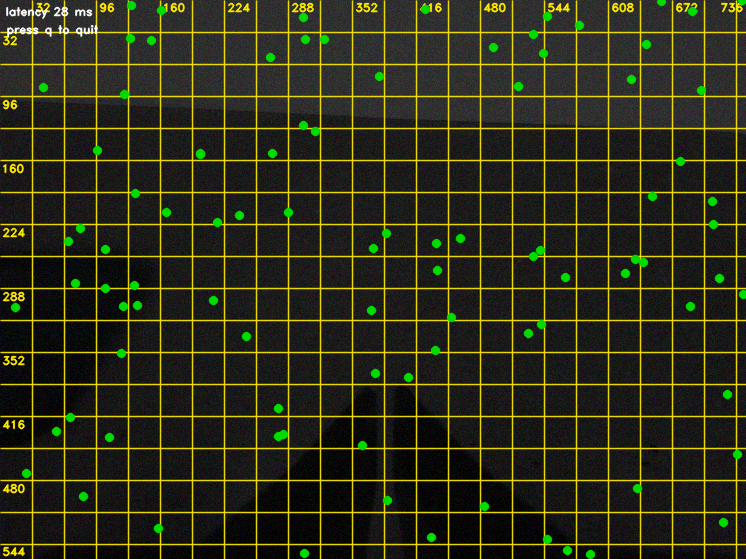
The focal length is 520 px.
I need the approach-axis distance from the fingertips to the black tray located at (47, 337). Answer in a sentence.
I'd say 0.165 metres.
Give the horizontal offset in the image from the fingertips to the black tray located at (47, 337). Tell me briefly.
Should be 0.192 metres left.
